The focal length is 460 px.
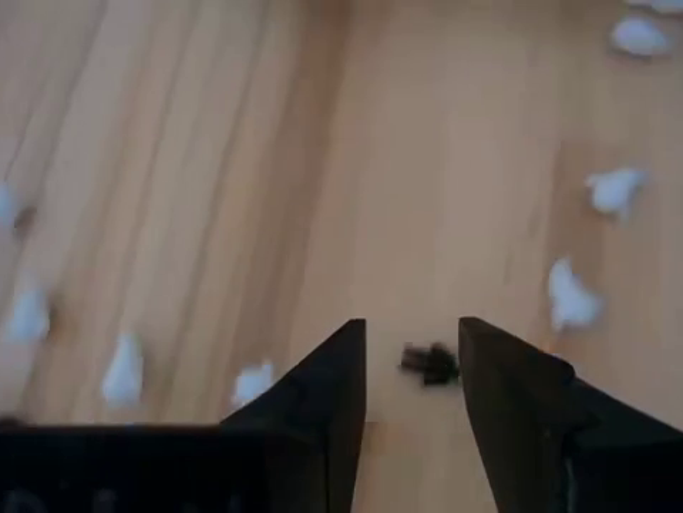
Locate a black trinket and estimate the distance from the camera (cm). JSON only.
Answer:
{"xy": [429, 365], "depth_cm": 18.8}

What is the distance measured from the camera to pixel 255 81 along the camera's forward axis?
0.805 feet

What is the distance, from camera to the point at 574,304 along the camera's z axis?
189mm

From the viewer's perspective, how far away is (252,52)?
251 mm

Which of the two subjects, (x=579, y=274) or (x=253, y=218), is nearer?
(x=579, y=274)

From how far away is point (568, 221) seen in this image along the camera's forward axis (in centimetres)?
20.1

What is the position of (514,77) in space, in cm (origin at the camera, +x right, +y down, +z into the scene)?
(8.7, -9.0, 22.4)

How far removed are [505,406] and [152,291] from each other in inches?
7.29

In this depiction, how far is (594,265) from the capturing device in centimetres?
19.4

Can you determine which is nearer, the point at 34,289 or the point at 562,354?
the point at 562,354

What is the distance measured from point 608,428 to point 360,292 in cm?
15.2

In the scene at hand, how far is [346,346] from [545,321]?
0.137 metres

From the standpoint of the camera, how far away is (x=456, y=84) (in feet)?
0.748

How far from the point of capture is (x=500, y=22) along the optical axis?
9.20 inches

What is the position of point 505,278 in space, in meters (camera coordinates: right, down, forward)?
(0.073, 0.010, 0.199)

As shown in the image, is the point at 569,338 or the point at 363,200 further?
the point at 363,200

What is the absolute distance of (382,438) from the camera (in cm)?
18.9

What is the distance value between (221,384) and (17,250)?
12.5cm
